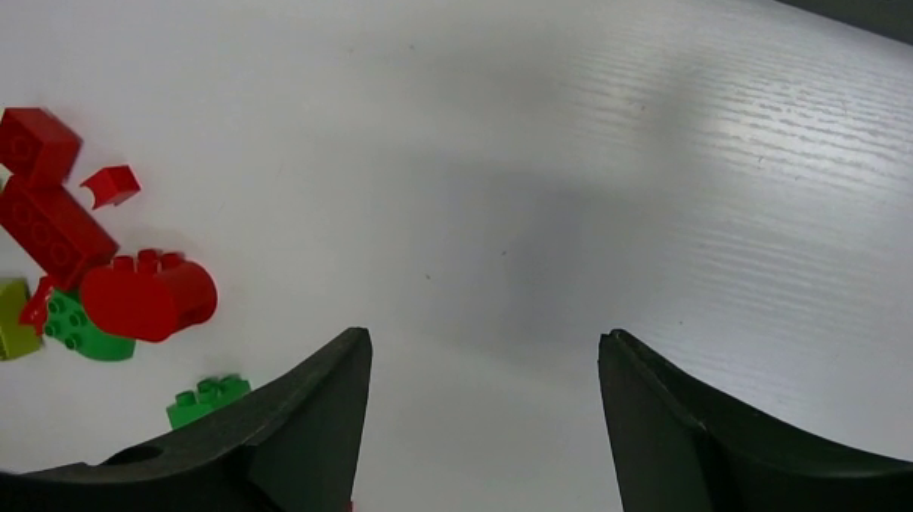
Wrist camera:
1. Estimate how far the green brick @ 68,323 sits to the left or right of the gripper tips. I need it in cm. A rough figure will do.
Close to 24 cm to the left.
2. Estimate how far the yellow-green brick @ 18,339 sits to the left or right of the gripper tips. I need it in cm. A rough figure will do.
Close to 29 cm to the left.
3. Estimate how far from the lens the green brick @ 68,323 is. I need it in cm. A rough figure will do.
Close to 34 cm.
4. Would the yellow-green brick @ 18,339 remain out ahead of the end effector after it moves 5 cm forward? Yes or no?
yes
